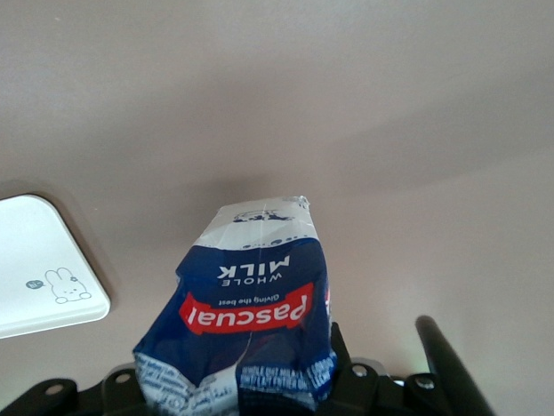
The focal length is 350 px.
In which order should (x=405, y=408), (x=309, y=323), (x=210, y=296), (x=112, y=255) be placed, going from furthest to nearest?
1. (x=112, y=255)
2. (x=210, y=296)
3. (x=309, y=323)
4. (x=405, y=408)

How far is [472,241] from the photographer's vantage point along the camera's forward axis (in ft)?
1.58

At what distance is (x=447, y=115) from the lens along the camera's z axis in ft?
1.32

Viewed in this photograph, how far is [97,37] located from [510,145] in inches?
19.44

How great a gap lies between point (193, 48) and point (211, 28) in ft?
0.09

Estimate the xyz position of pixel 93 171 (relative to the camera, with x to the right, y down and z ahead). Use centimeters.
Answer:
(-23.4, -4.7, 43.7)

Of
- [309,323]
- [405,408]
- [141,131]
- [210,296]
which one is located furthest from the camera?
[141,131]

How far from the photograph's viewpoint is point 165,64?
380mm

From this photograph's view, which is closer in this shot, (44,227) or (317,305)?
(317,305)

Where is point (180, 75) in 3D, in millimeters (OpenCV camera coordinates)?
(-108, -149, 385)

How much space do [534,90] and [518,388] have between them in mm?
548

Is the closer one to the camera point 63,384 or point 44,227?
point 63,384

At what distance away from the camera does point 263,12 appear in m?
0.36

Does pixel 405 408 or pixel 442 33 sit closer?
pixel 405 408

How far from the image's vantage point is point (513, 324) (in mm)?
555

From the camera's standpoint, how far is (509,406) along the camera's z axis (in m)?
0.66

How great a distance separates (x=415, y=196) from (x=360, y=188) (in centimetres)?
7.5

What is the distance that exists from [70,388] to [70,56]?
0.39 meters

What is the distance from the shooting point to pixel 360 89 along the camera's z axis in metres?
0.39

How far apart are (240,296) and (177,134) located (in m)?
0.32

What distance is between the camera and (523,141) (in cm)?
41.7

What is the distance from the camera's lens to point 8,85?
1.282 ft

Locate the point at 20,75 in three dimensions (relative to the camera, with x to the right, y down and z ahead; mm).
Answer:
(-288, -150, 385)
